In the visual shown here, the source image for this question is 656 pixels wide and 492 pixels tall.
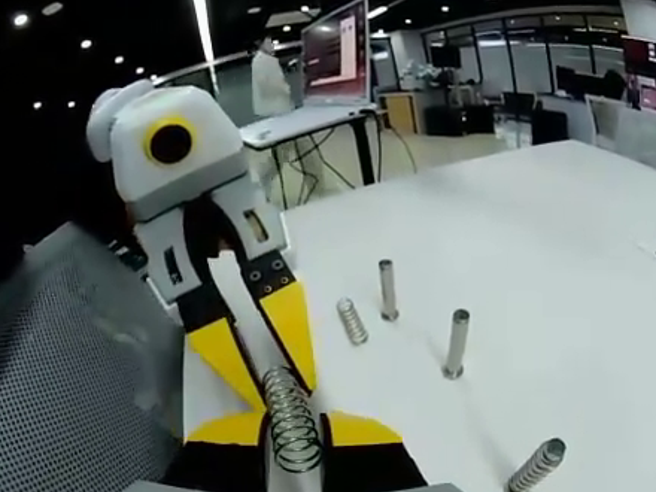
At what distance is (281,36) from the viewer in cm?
446.8

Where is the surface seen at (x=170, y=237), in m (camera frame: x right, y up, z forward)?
(-0.087, 0.006, 0.161)

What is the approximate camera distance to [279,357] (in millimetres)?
262

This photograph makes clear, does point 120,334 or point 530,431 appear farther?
point 120,334

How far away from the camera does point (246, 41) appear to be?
4.42 m

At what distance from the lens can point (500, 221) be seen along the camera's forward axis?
16.13 inches

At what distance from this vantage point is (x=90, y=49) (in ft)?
9.55

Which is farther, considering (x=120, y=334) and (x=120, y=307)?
(x=120, y=307)

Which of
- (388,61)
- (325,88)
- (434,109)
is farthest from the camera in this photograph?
(388,61)

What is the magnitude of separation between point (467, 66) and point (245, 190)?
17.843ft

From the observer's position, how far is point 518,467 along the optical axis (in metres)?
0.13

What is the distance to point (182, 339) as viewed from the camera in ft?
1.05

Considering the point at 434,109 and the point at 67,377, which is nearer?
the point at 67,377

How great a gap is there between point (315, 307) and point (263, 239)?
16.7 cm

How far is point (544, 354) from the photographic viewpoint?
204 mm

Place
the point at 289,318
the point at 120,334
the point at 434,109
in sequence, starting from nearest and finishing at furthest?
the point at 289,318 < the point at 120,334 < the point at 434,109

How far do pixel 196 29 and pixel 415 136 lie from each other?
3791 mm

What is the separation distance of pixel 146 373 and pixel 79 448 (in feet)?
0.36

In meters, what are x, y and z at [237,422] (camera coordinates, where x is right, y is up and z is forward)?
(-0.028, -0.057, 0.088)

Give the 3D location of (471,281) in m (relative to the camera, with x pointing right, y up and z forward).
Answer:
(0.152, -0.033, 0.307)

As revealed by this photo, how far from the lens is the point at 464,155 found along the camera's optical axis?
11.286ft

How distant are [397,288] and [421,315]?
4.8 centimetres

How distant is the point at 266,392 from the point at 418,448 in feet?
0.39
